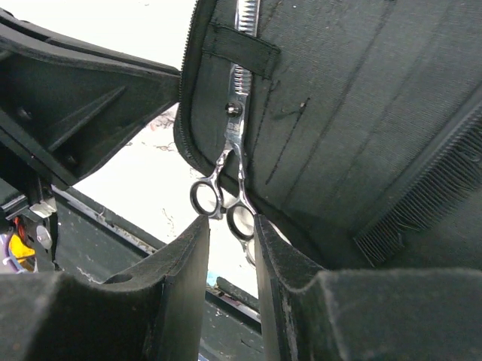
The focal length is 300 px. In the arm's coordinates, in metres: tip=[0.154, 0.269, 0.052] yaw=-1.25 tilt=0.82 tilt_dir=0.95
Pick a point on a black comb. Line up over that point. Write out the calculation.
Black comb: at (442, 176)
Where the gripper would land: (262, 203)
Gap right in the image ≈ 0.087 m
Gap up in the image ≈ 0.027 m
Image right, in the arm's axes = (cos(yaw), sin(yaw)) = (cos(-1.25), sin(-1.25)) = (0.315, -0.949)
Image up, in the arm's axes = (-sin(yaw), cos(yaw)) = (0.949, 0.315)
Move = gap right × image right + gap up × image up = 0.087 × (0.315, -0.949) + 0.027 × (0.949, 0.315) = (0.053, -0.074) m
New position = tip + move = (0.154, 0.269) + (0.053, -0.074) = (0.207, 0.195) m
Length of the move = √(0.053² + (-0.074)²) = 0.091 m
Lined up to begin with (within 0.02 m)? 0.091 ≥ 0.02, so no
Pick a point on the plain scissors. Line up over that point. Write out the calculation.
Plain scissors: at (233, 138)
Where the gripper would land: (262, 203)
Gap right in the image ≈ -0.015 m
Gap up in the image ≈ 0.039 m
Image right, in the arm's axes = (cos(yaw), sin(yaw)) = (cos(-1.25), sin(-1.25)) = (0.315, -0.949)
Image up, in the arm's axes = (-sin(yaw), cos(yaw)) = (0.949, 0.315)
Move = gap right × image right + gap up × image up = -0.015 × (0.315, -0.949) + 0.039 × (0.949, 0.315) = (0.032, 0.027) m
New position = tip + move = (0.154, 0.269) + (0.032, 0.027) = (0.186, 0.296) m
Length of the move = √(0.032² + 0.027²) = 0.042 m
Lined up to begin with (within 0.02 m)? 0.042 ≥ 0.02, so no
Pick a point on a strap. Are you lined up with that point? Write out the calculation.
Strap: at (227, 43)
Where the gripper would land: (262, 203)
Gap right in the image ≈ -0.017 m
Gap up in the image ≈ 0.089 m
Image right, in the arm's axes = (cos(yaw), sin(yaw)) = (cos(-1.25), sin(-1.25)) = (0.315, -0.949)
Image up, in the arm's axes = (-sin(yaw), cos(yaw)) = (0.949, 0.315)
Move = gap right × image right + gap up × image up = -0.017 × (0.315, -0.949) + 0.089 × (0.949, 0.315) = (0.079, 0.044) m
New position = tip + move = (0.154, 0.269) + (0.079, 0.044) = (0.233, 0.313) m
Length of the move = √(0.079² + 0.044²) = 0.090 m
Lined up (within 0.02 m)? 0.090 ≥ 0.02, so no
